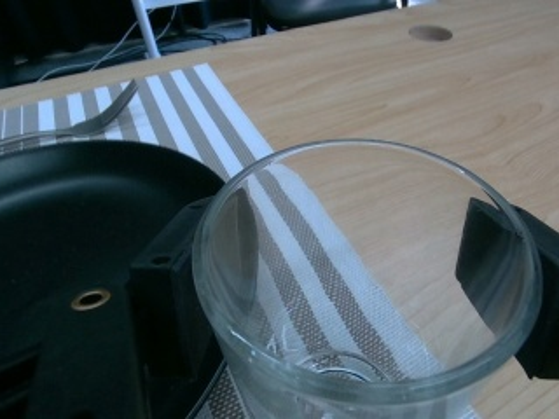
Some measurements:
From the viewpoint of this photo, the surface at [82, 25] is 63.7 in away.
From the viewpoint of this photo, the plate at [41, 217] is 8.9 in away.
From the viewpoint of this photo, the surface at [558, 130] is 10.7 in away.
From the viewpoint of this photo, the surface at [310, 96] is 12.8 in away.
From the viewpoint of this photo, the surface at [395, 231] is 4.8 in away.
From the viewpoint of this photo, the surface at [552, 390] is 5.8 in away.
